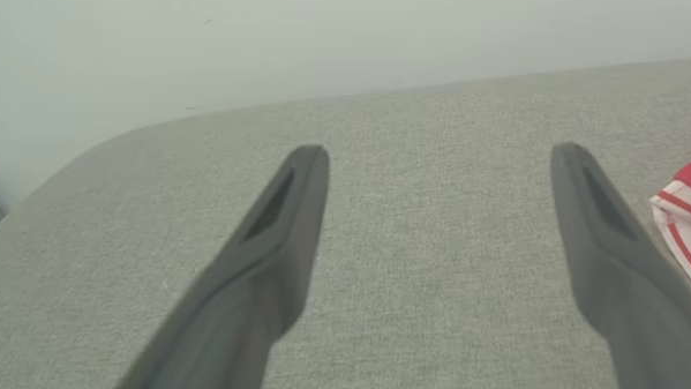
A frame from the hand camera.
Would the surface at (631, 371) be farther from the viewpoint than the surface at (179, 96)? no
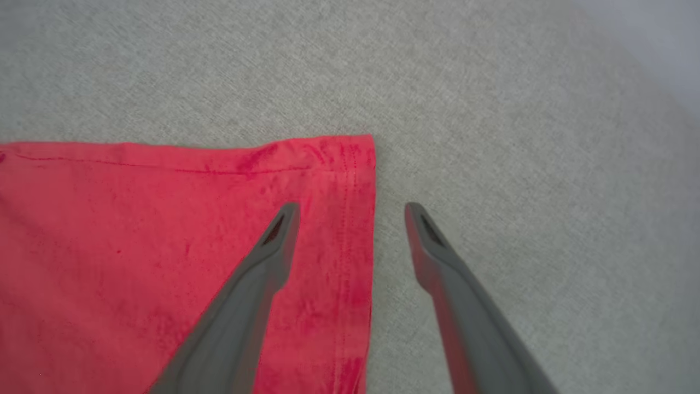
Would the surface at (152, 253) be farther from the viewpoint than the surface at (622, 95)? no
